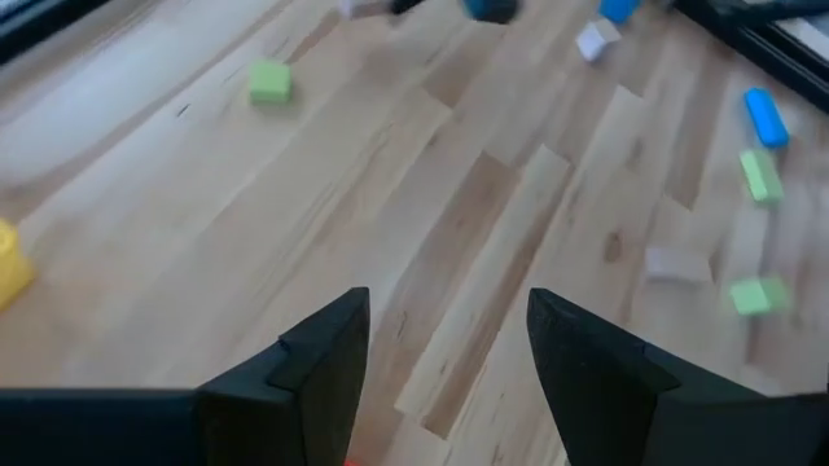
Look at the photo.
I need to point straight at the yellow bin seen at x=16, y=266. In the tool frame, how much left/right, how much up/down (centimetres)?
It's 23.2 centimetres left and 3.8 centimetres down.
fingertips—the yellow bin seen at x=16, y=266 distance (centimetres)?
My estimate: 26.0 centimetres.
